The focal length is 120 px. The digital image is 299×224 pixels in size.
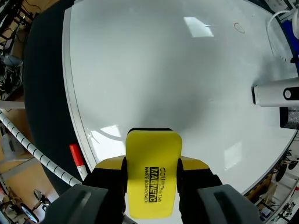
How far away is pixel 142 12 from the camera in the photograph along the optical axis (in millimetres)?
168

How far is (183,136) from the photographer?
0.180 meters

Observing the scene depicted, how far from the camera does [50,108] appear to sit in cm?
16.3

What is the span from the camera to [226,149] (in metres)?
0.188

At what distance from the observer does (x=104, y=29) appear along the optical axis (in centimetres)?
16.5

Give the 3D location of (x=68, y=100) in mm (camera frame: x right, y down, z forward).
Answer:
(-130, -17, 164)

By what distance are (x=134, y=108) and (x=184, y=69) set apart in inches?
3.85

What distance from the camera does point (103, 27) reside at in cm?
16.4

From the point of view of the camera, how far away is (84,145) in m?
0.169

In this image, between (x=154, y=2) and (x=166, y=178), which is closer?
(x=166, y=178)

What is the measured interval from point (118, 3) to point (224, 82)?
25.7cm

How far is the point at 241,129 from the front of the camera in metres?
0.189

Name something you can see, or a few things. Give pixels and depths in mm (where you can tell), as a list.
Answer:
- probe [291,94]
- yellow eraser [153,175]: 96 mm

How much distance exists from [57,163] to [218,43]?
382 mm

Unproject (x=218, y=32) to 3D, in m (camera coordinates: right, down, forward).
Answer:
(0.139, -0.160, 0.180)

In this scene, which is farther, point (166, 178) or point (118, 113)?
point (118, 113)

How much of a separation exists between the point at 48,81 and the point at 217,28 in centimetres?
34.4
